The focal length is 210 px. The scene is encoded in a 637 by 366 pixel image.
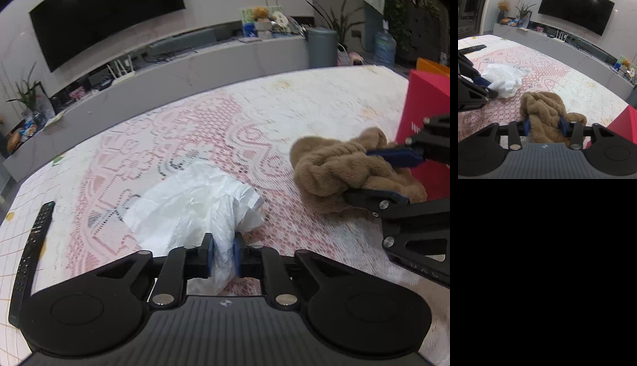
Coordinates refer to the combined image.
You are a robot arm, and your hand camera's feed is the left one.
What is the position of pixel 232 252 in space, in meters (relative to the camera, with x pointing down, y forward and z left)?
(0.040, 0.126, -0.004)

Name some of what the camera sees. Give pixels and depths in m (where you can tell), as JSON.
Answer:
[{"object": "grey bin", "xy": [321, 48], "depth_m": 1.175}, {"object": "brown fuzzy cloth", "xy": [340, 169], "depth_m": 0.131}, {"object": "crumpled white plastic bag", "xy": [194, 206], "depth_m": 0.164}, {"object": "black remote", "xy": [31, 254]}, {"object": "pink lace cloth", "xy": [175, 135]}]

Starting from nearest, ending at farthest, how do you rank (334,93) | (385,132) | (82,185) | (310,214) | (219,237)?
(219,237) < (310,214) < (385,132) < (82,185) < (334,93)

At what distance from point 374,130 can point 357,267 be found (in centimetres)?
13.3

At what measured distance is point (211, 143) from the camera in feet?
0.918

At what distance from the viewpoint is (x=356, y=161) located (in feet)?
0.421

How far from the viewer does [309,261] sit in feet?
0.264

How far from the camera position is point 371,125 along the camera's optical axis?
0.817ft

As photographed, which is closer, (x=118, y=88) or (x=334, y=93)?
(x=334, y=93)

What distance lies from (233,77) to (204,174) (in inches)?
57.75

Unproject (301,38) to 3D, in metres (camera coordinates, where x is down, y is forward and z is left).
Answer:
(-1.175, 1.259, -0.604)

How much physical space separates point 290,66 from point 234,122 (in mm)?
1515

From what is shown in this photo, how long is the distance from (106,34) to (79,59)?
0.336m

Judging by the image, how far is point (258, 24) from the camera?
125.4cm

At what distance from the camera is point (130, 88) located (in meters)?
1.263

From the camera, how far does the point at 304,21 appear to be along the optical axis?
1.347 m

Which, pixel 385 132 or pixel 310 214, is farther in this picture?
pixel 385 132

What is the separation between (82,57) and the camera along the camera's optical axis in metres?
1.133
